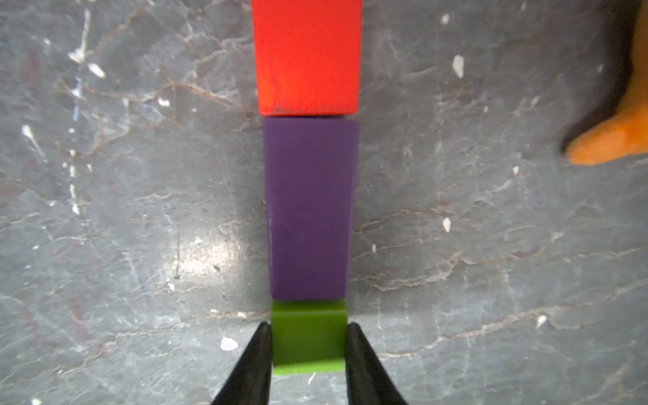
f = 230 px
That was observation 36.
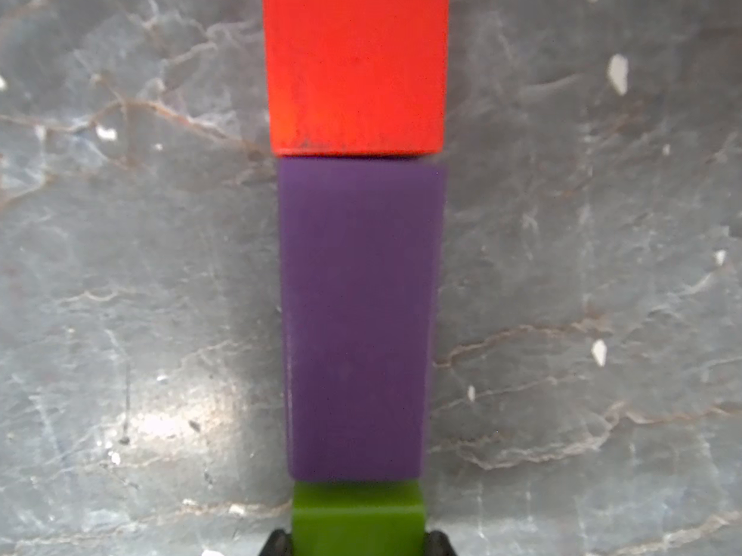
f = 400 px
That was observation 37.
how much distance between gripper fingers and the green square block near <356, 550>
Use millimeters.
10 millimeters.

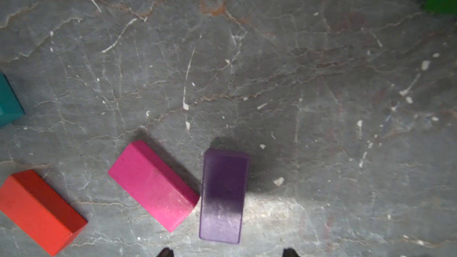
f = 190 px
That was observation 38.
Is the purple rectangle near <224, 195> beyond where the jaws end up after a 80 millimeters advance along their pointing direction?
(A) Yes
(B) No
(B) No

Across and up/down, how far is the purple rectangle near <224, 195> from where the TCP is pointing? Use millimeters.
6 millimeters left, 5 millimeters up.

